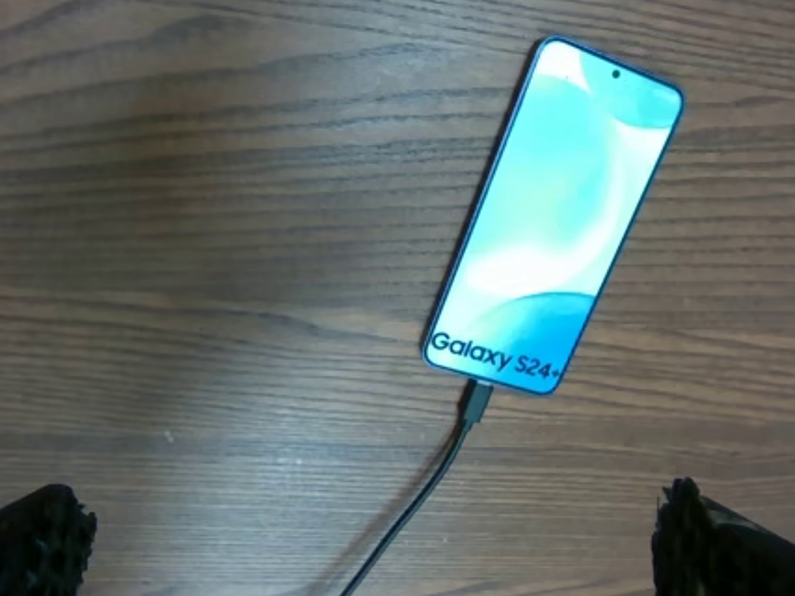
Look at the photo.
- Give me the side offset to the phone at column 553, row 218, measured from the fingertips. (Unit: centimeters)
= 8 right
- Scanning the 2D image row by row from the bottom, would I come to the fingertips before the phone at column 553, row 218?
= yes
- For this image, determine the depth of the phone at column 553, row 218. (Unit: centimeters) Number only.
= 29
